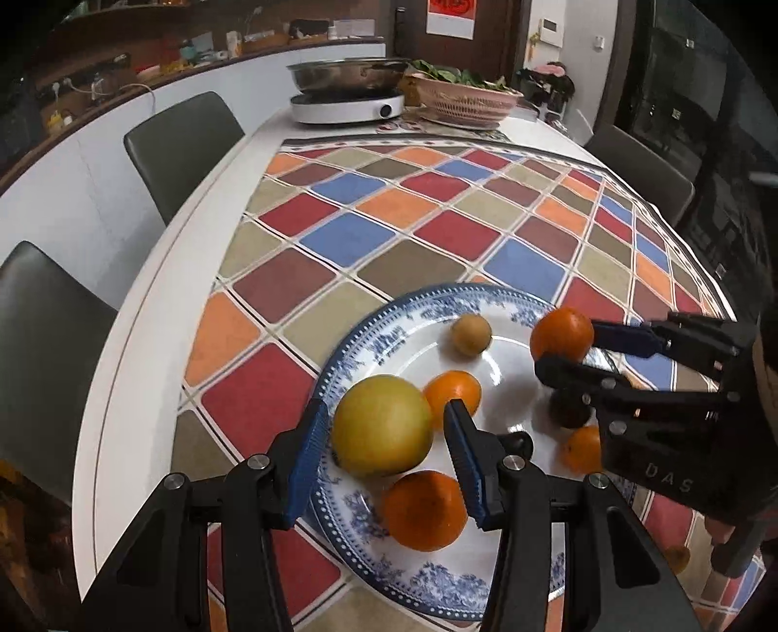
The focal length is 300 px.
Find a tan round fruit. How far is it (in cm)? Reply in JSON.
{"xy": [470, 334], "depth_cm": 17.9}
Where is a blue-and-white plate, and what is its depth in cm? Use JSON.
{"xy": [370, 341], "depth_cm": 18.8}
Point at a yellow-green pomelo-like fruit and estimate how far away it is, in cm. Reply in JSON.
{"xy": [383, 426], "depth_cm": 11.9}
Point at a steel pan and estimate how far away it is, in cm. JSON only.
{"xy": [348, 78], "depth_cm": 41.0}
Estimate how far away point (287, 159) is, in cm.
39.4
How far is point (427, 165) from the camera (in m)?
0.38
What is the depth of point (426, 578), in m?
0.11
